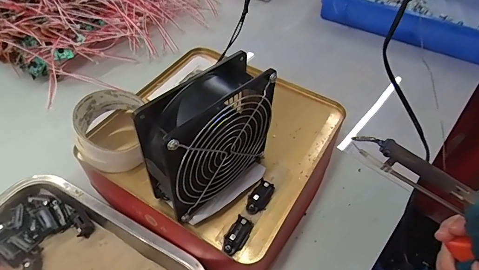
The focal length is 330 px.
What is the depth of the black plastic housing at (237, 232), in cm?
29.7
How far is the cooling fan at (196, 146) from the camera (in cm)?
29.9
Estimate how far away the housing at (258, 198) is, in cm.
32.4
